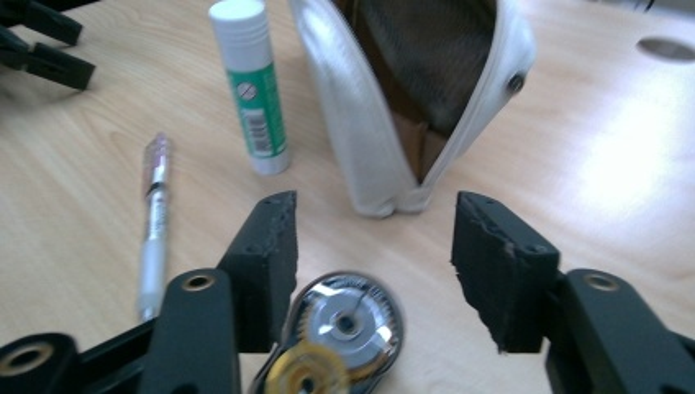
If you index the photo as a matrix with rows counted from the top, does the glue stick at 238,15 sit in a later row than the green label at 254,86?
No.
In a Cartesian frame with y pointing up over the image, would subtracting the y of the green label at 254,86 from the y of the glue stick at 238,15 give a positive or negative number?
Positive.
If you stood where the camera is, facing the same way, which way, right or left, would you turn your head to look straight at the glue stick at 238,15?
Left.
